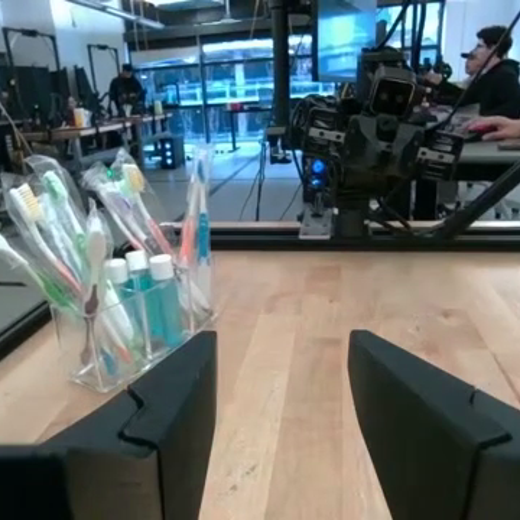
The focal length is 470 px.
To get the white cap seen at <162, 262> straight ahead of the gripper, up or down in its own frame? Down
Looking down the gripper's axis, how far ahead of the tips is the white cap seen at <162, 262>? 0.340 metres
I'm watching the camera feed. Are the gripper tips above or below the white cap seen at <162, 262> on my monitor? Below
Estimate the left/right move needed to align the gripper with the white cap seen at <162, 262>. Left 0.086 metres
